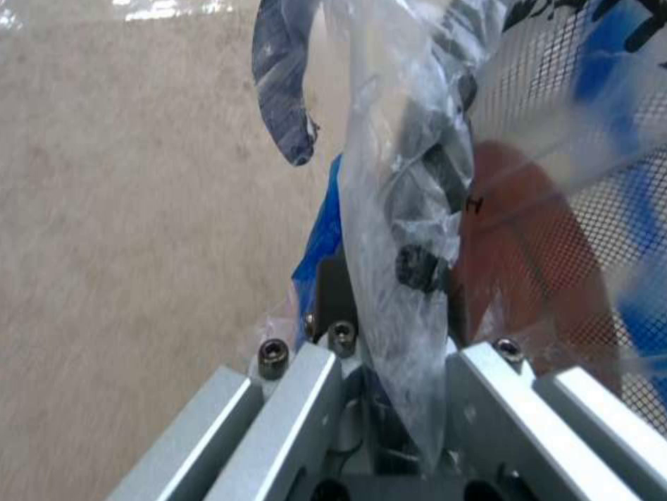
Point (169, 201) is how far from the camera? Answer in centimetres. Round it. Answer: 43 cm
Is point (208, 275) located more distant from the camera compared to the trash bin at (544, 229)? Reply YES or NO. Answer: YES
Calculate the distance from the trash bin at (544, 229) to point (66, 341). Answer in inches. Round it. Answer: 17 in
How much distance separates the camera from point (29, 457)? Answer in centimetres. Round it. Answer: 32 cm
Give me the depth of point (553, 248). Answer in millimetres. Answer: 211 mm
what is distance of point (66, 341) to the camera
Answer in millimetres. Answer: 349 mm
